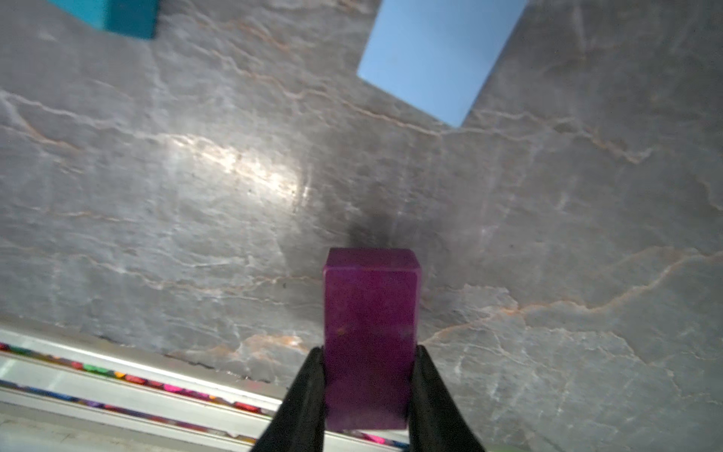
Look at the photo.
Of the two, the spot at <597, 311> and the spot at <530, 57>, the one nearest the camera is the spot at <530, 57>.
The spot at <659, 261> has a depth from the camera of 99 mm.
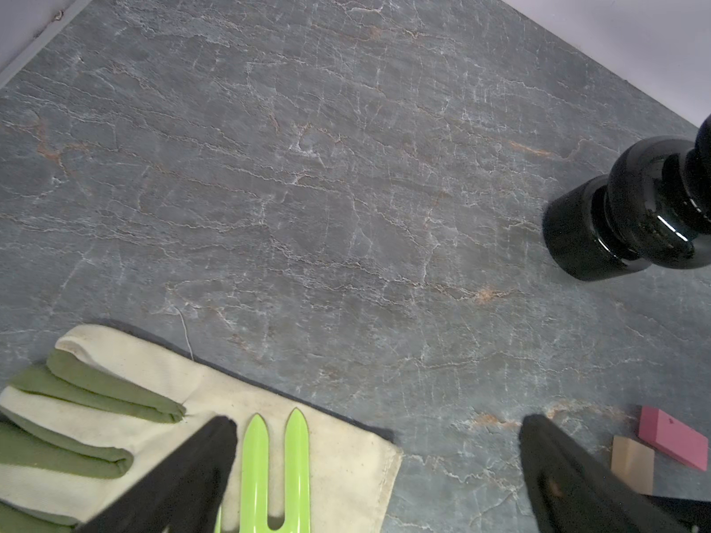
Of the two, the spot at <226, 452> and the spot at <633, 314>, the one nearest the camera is the spot at <226, 452>.
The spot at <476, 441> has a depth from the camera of 239 mm.
